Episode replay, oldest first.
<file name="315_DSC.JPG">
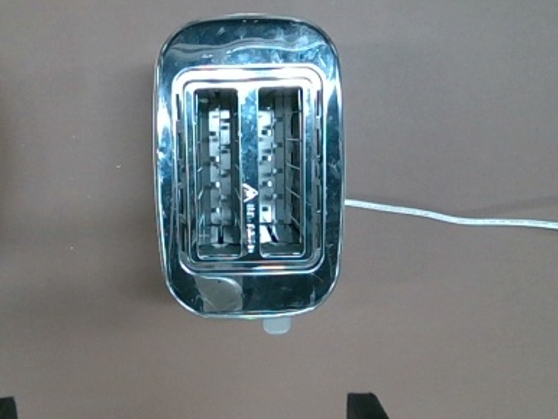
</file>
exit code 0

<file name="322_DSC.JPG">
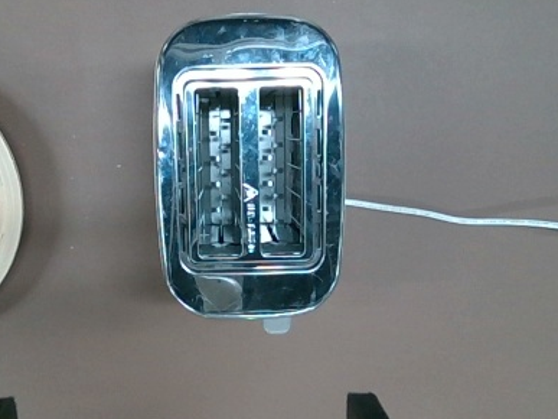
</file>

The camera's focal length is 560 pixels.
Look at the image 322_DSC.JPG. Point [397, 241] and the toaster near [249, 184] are 26.5 cm apart.
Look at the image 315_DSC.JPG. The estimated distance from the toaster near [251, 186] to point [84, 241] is 26.5 cm.
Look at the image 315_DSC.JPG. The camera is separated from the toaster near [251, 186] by 46.3 cm.
